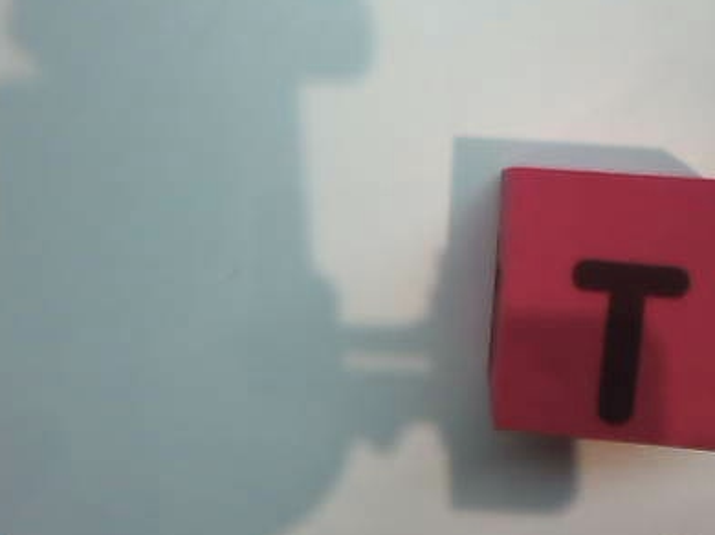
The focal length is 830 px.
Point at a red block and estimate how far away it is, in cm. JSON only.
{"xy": [637, 281], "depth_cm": 15.2}
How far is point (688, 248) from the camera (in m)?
0.151
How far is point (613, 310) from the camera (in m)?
0.153
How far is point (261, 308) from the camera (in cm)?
21.3
